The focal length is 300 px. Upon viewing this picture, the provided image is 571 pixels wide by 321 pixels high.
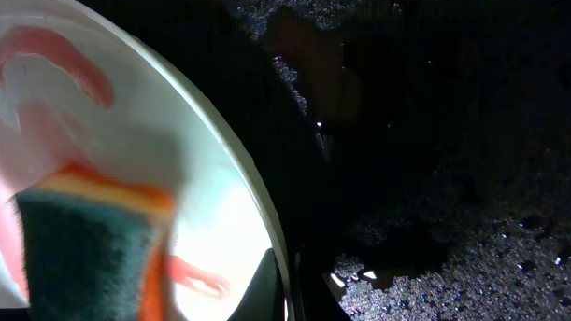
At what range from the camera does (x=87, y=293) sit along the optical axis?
0.102 m

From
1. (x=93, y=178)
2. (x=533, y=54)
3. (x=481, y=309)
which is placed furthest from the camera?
(x=93, y=178)

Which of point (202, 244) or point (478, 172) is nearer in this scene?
point (478, 172)

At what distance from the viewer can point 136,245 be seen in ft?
0.341

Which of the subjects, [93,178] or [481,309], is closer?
[481,309]

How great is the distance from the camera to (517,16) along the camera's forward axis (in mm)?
64

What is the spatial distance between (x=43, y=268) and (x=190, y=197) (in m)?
0.061

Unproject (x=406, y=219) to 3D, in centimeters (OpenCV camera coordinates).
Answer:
(3.3, 1.6, 8.4)

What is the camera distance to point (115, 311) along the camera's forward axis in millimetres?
105

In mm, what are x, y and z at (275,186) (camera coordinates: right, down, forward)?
(-3, 8, 92)

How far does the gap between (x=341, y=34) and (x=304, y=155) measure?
3.3cm

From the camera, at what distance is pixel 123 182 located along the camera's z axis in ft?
0.357

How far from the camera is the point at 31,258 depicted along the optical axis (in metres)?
0.107

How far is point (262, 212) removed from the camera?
0.088 meters

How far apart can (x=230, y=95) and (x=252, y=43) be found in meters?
0.016

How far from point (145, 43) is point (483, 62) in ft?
0.289

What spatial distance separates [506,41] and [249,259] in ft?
0.294

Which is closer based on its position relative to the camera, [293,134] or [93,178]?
[293,134]

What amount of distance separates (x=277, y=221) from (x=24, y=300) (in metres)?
0.156

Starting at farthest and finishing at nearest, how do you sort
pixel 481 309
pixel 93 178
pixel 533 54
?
1. pixel 93 178
2. pixel 481 309
3. pixel 533 54

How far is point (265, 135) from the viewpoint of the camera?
0.089 meters

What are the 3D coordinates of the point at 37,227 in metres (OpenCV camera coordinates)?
(-0.087, 0.023, 0.104)

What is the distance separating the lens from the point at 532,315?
0.081 meters
